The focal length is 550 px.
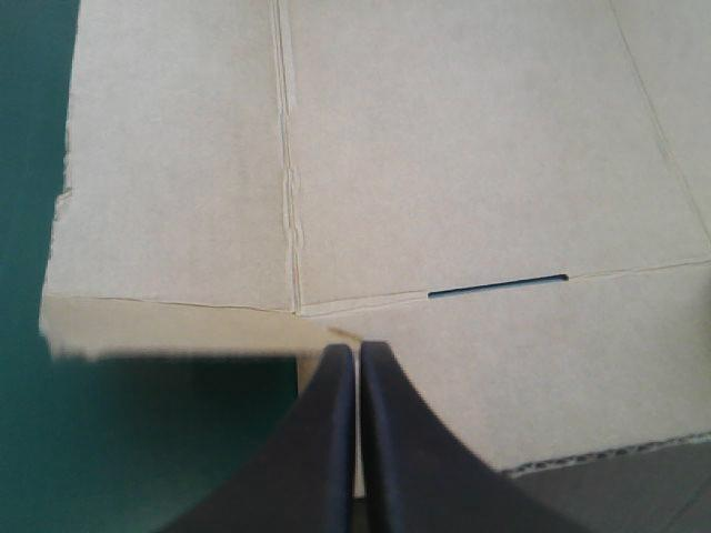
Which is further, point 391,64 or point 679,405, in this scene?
point 391,64

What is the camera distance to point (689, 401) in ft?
0.721

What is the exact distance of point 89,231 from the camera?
26.7cm

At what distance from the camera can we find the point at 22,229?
0.898 ft

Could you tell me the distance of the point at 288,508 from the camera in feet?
0.204

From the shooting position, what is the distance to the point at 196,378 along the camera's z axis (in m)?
0.236

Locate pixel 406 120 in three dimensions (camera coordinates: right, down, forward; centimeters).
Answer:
(2.8, -6.2, 28.6)

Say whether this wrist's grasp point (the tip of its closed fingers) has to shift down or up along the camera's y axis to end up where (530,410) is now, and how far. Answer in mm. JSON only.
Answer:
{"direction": "down", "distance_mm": 37}

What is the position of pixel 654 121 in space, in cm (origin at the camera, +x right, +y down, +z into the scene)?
(15.1, -5.9, 27.6)

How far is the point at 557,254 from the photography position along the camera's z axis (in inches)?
9.81

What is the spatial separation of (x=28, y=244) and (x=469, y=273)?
21.2 centimetres

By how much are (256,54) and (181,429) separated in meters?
0.202

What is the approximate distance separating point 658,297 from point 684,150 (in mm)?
80

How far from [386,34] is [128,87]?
14.6cm

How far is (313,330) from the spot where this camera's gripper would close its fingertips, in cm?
12.1

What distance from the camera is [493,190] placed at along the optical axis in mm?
265

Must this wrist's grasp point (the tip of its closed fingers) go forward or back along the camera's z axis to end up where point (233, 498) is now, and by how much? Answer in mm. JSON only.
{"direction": "back", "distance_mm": 55}

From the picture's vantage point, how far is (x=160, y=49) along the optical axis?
1.037ft

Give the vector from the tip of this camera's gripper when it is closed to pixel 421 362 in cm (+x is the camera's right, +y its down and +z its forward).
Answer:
(2.8, 2.1, 11.1)

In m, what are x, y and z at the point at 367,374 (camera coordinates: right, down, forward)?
(0.003, 0.025, 0.099)

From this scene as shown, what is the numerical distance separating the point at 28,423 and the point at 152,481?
61 mm

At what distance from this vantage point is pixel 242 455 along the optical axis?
8.74 inches

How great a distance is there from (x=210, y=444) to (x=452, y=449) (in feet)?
0.567
